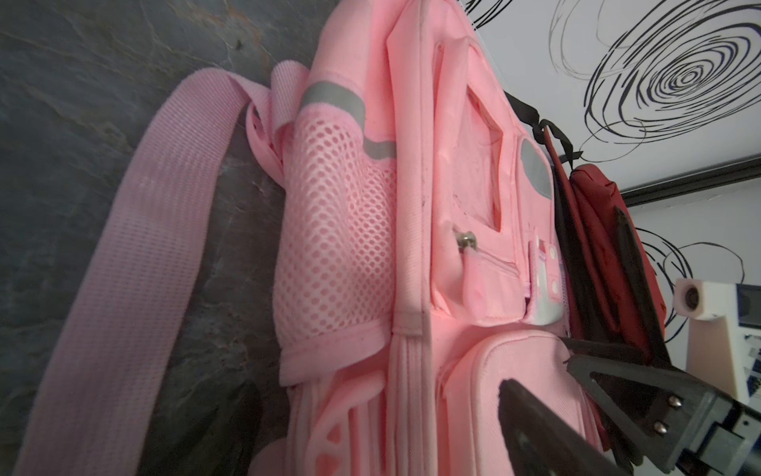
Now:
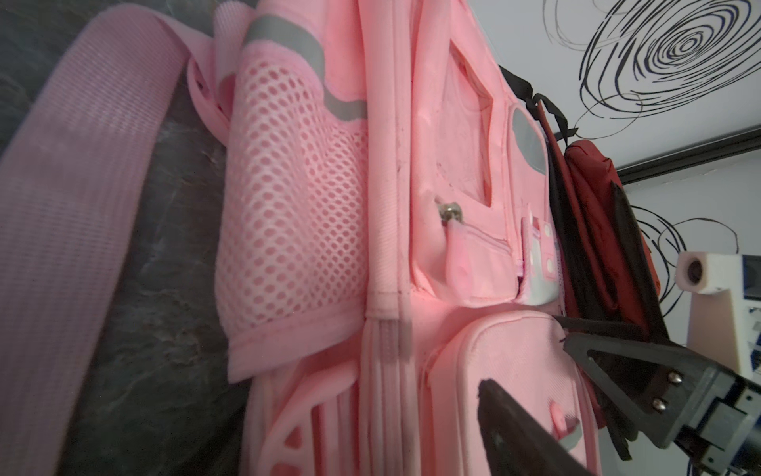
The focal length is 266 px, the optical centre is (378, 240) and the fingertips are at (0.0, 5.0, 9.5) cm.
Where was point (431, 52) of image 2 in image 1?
[451, 98]
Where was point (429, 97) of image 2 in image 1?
[448, 138]
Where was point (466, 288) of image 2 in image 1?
[481, 309]
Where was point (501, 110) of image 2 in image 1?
[511, 141]
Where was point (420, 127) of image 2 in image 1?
[440, 164]
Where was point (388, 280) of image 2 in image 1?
[414, 302]
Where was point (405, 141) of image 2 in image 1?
[428, 178]
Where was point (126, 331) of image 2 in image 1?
[192, 338]
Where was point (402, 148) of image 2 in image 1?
[426, 185]
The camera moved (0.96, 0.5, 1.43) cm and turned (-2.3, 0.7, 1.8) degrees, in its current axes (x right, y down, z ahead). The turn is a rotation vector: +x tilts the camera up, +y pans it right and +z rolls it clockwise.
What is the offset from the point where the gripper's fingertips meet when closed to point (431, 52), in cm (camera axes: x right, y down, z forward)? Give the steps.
Same point in image 1: (451, 98)
Lens distortion: small
Without the rotation = (451, 98) rotated by (2.3, -0.7, -1.8) degrees = (444, 82)
Parallax in y = 82 - 52 = 30 px
Pixels from centre = 82 - 240 = -158 px
Depth = (focal length * move down - pixels from centre * move ahead) / parallax = (266 * 0.5 - (-158) * 1.43) / 30 = (133 - (-225.94)) / 30 = 358.94 / 30 = 12.0 cm
Right of the camera ≈ 2.4 cm
Down from the camera ≈ -8.0 cm
Offset = (right, down, depth) - fingertips = (2.4, -8.0, 12.0) - (0.0, 5.0, 9.5) = (2.4, -13.0, 2.5) cm
Would closing now pinch that exact spot? no
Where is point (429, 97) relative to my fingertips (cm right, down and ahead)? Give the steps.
Same point in image 1: (448, 138)
Lens distortion: small
Without the rotation = (448, 138) rotated by (2.3, -0.7, -1.8) degrees = (442, 124)
Parallax in y = 124 - 97 = 27 px
Pixels from centre = 124 - 240 = -116 px
Depth = (focal length * move down - pixels from centre * move ahead) / parallax = (266 * 0.5 - (-116) * 1.43) / 27 = (133 - (-165.88)) / 27 = 298.88 / 27 = 11.1 cm
Right of the camera ≈ 2.2 cm
Down from the camera ≈ -5.6 cm
Offset = (right, down, depth) - fingertips = (2.2, -5.6, 11.1) - (0.0, 5.0, 9.5) = (2.2, -10.6, 1.6) cm
Would closing now pinch that exact spot? no
